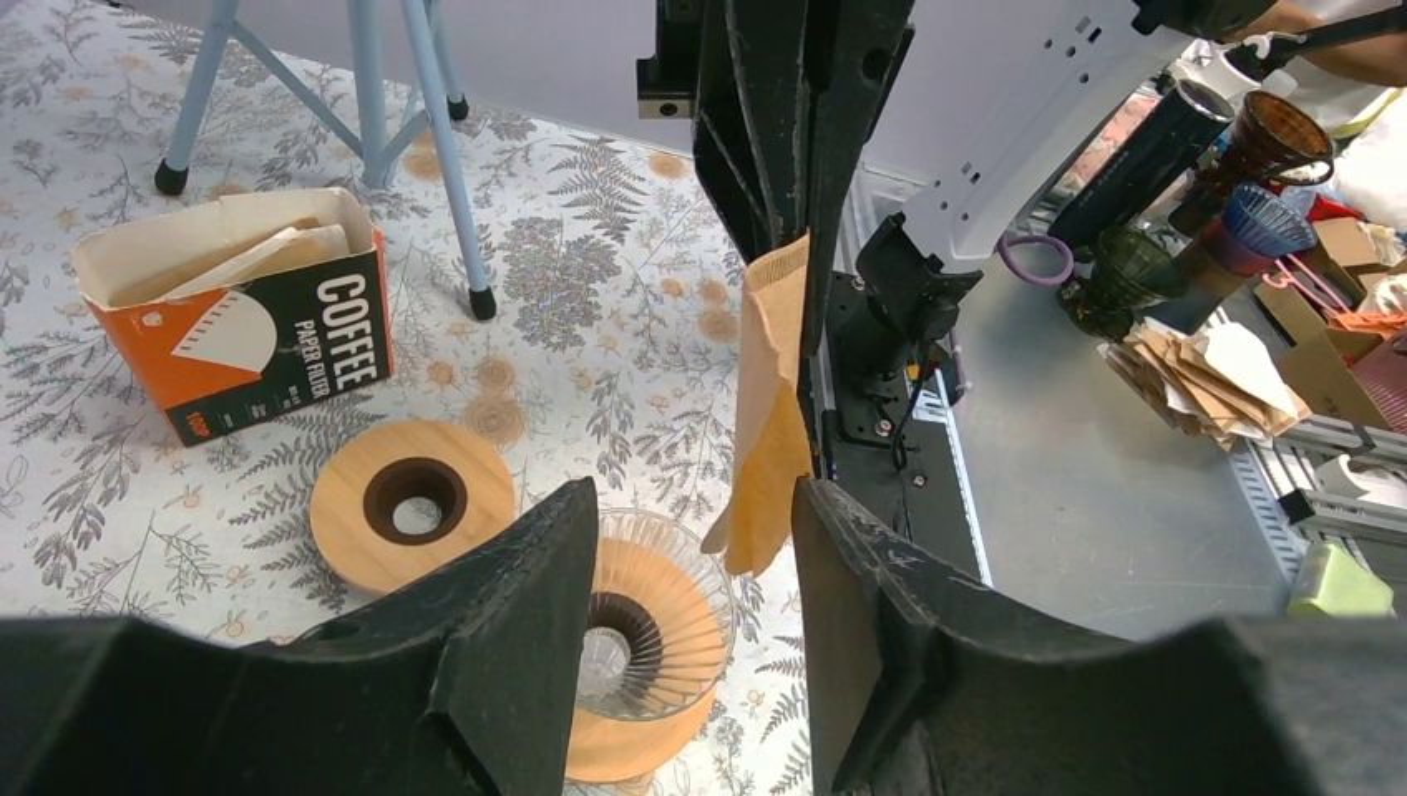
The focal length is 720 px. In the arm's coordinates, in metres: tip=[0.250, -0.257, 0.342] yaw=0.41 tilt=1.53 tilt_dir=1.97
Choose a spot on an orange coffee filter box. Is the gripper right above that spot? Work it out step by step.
Orange coffee filter box: pixel (231, 286)
Spot straight below the gripper: (548, 779)
Offset right in the image ≈ -0.207 m
Offset up in the image ≈ 0.202 m
Image right, in the arm's axes = (cos(yaw), sin(yaw)) = (cos(0.41), sin(0.41)) = (0.917, 0.399)
Image up, in the arm's axes = (-sin(yaw), cos(yaw)) = (-0.399, 0.917)
Move = offset right × image right + offset up × image up = -0.207 × (0.917, 0.399) + 0.202 × (-0.399, 0.917) = (-0.270, 0.103) m
Goal = tip + move = (0.250, -0.257) + (-0.270, 0.103) = (-0.020, -0.154) m
Distance to move = √((-0.270)² + 0.103²) = 0.289 m
Lined up (within 0.02 m)? 0.289 ≥ 0.02, so no
